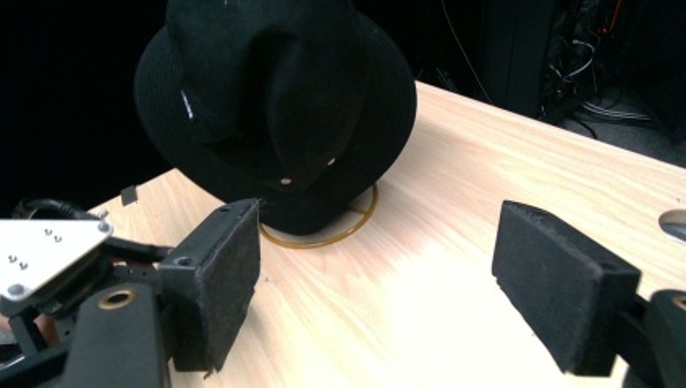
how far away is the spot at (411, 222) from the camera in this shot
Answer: 382 mm or so.
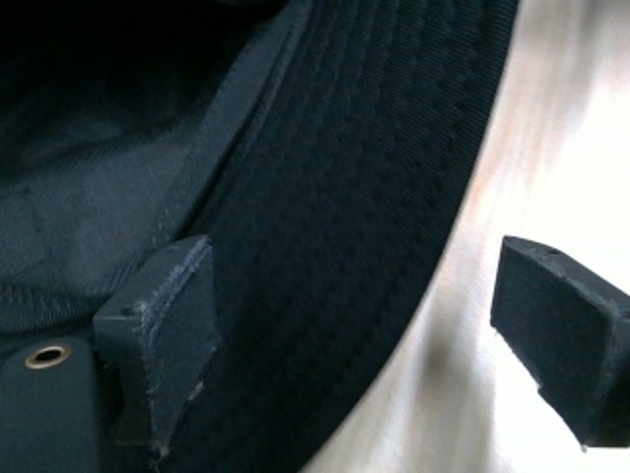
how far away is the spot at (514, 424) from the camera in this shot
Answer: 108 mm or so.
